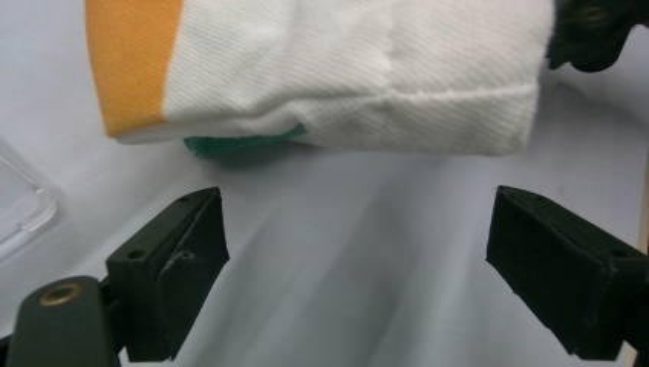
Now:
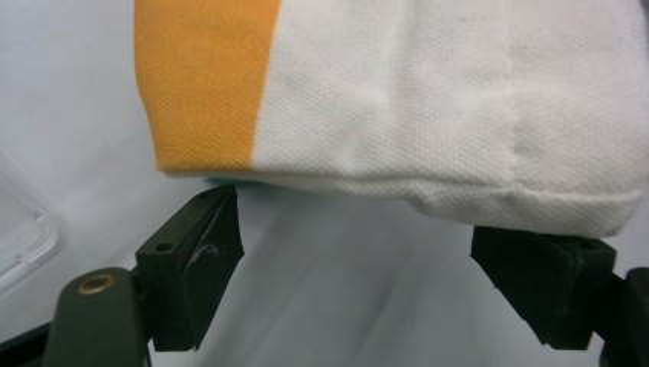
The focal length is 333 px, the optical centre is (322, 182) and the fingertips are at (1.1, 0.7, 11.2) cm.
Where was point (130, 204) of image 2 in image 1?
[125, 177]
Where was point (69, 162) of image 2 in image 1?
[65, 140]
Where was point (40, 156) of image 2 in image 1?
[36, 134]
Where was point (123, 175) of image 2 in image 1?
[117, 150]
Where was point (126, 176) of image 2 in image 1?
[120, 152]
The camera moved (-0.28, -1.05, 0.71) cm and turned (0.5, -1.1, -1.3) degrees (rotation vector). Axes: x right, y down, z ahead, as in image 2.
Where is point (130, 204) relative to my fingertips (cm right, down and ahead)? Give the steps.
Same point in image 1: (125, 177)
Lens distortion: small
With the camera's turn undone = (125, 177) rotated by (-0.5, 1.1, 1.3) degrees = (134, 176)
Disparity in y = 176 - 204 = -28 px
Pixels from centre = 176 - 182 = -6 px
Depth = (focal length * move down - pixels from centre * move ahead) / disparity = (333 * (-1.05) - (-6) * 0.71) / (-28) = (-349.65 - (-4.26)) / (-28) = -345.39 / (-28) = 12.3 cm
Right of the camera = (x - centre x) * depth / focal length = (130 - 322) * 12.3 / 333 = -7.1 cm
Down from the camera = (y - centre y) * depth / focal length = (204 - 182) * 12.3 / 333 = 0.8 cm
From the fingertips = (right, down, depth) - fingertips = (-7.1, 0.8, 12.3) - (1.1, 0.7, 11.2) = (-8.2, 0.1, 1.1) cm
Between the fingers? no
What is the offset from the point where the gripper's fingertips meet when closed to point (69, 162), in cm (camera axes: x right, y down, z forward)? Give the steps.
Same point in image 1: (65, 140)
Lens distortion: small
With the camera's turn undone = (65, 140) rotated by (-0.5, 1.1, 1.3) degrees = (76, 138)
Disparity in y = 138 - 162 = -24 px
Pixels from centre = 138 - 182 = -44 px
Depth = (focal length * move down - pixels from centre * move ahead) / disparity = (333 * (-1.05) - (-44) * 0.71) / (-24) = (-349.65 - (-31.24)) / (-24) = -318.41 / (-24) = 13.3 cm
Right of the camera ~ -10.3 cm
Down from the camera ~ -0.8 cm
From the fingertips = (right, down, depth) - fingertips = (-10.3, -0.8, 13.3) - (1.1, 0.7, 11.2) = (-11.4, -1.5, 2.1) cm
Between the fingers? no
